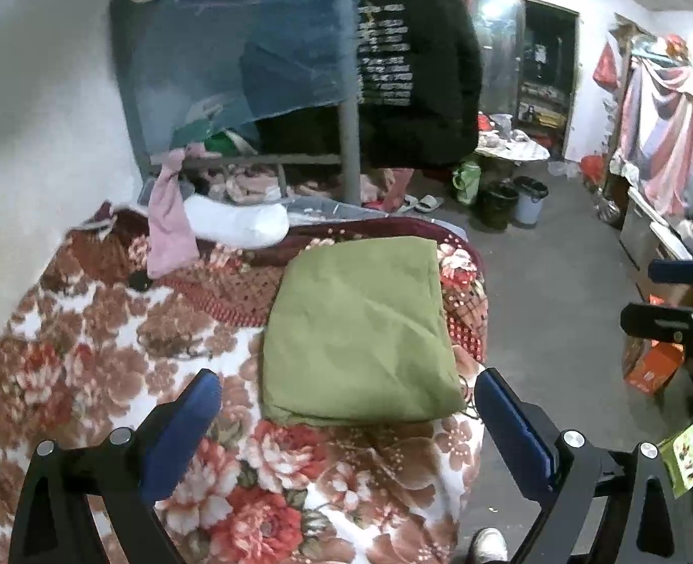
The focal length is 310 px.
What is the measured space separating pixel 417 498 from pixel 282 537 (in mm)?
211

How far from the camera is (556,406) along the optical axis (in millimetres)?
1074

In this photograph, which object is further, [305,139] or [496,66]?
[496,66]

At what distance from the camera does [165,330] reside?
25.45 inches

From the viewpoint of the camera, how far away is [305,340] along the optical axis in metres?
0.536

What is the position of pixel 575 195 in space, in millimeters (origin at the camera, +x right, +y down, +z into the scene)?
(2245, -859, 2399)

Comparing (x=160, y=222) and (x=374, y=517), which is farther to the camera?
(x=160, y=222)

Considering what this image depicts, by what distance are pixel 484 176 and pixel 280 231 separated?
1784 mm

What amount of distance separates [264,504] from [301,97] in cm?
87.4

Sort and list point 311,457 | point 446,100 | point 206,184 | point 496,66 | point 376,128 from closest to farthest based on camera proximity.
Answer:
1. point 311,457
2. point 446,100
3. point 376,128
4. point 206,184
5. point 496,66

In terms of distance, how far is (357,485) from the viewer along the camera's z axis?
399mm

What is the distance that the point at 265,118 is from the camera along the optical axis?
809 millimetres

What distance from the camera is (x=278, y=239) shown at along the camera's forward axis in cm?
79.8

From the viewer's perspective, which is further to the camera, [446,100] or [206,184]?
[206,184]

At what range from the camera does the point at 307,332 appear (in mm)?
548

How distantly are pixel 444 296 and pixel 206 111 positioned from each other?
89.5 centimetres

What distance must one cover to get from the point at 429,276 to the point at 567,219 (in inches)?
91.01

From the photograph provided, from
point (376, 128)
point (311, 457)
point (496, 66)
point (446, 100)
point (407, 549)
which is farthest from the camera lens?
point (496, 66)

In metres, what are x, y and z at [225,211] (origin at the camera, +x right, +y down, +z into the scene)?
(-0.353, -0.206, 0.852)

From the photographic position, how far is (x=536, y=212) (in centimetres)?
186.9

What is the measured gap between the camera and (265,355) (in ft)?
1.714

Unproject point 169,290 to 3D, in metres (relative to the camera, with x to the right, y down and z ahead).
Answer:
(-0.471, 0.020, 0.740)

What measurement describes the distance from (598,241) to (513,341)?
148.5 cm
